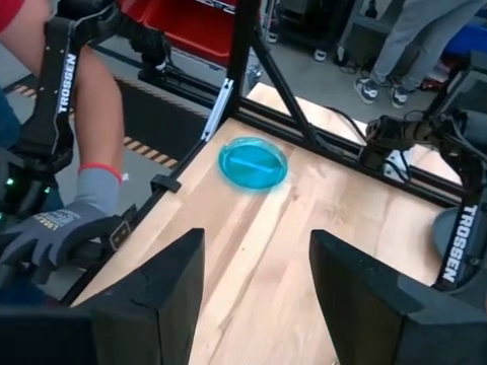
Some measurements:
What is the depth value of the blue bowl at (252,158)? approximately 765 mm
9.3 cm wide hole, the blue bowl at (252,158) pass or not no
